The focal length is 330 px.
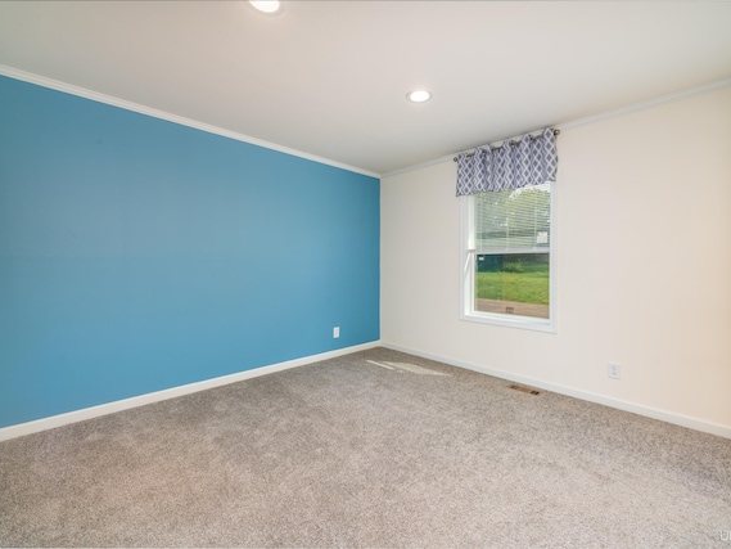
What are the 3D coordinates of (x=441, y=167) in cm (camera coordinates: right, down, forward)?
(92, -127, 388)

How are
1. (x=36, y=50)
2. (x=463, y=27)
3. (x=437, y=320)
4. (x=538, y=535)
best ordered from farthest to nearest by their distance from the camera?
(x=437, y=320) → (x=36, y=50) → (x=463, y=27) → (x=538, y=535)

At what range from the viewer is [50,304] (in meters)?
2.44

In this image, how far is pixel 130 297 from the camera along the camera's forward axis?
276 cm

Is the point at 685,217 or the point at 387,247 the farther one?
the point at 387,247

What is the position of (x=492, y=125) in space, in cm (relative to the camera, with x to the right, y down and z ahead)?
(116, -134, 291)

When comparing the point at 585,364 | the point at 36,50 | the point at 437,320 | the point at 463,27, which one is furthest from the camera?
the point at 437,320

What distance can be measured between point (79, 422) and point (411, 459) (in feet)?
7.94

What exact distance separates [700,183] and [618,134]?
26.8 inches

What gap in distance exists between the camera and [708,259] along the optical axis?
2.15 metres

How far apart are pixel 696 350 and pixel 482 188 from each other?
2.18m

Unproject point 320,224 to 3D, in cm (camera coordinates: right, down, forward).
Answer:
(-52, -60, 400)

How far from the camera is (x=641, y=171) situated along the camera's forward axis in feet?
7.93

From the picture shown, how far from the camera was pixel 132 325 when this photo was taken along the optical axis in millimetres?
2778

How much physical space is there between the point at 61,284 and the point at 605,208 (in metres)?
4.19

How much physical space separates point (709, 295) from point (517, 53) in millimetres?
2087

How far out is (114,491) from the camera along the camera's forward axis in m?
1.77

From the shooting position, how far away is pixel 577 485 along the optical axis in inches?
66.6

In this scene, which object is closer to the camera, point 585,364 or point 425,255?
point 585,364

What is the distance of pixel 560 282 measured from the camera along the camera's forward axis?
2891 mm

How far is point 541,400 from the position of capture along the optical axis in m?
2.77

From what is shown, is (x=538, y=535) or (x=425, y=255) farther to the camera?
(x=425, y=255)

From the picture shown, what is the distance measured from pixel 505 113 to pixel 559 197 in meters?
0.89
